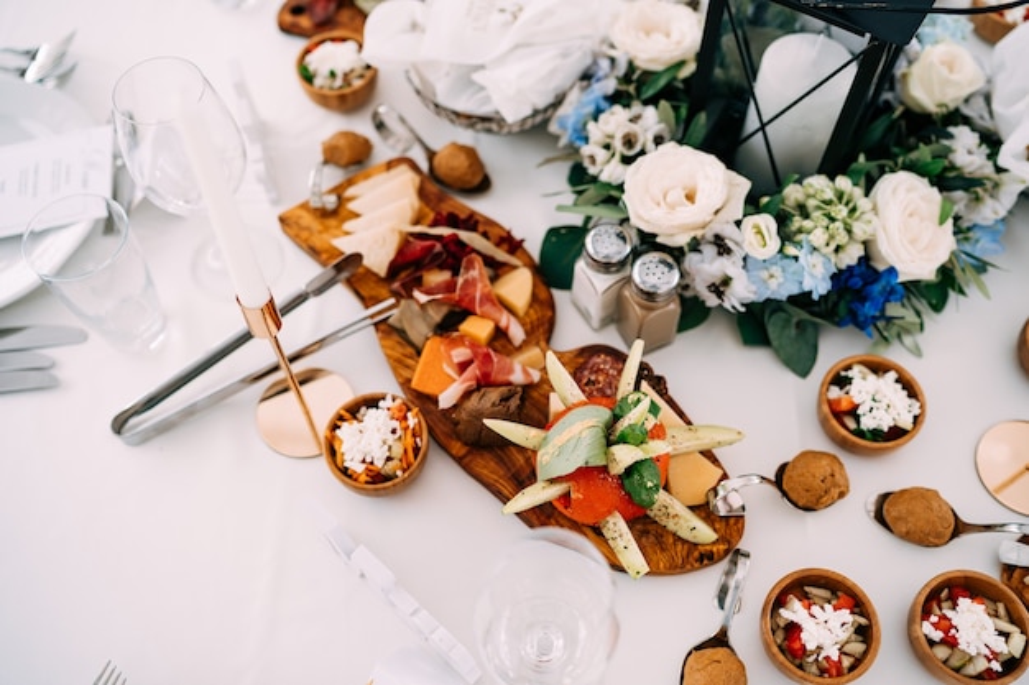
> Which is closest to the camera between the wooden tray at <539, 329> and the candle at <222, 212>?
the candle
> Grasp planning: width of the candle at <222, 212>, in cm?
2 centimeters
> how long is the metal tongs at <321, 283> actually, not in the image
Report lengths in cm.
23 centimeters
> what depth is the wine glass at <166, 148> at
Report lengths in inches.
36 inches
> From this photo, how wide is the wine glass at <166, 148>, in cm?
8 centimeters
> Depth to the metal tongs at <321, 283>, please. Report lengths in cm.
99 centimeters
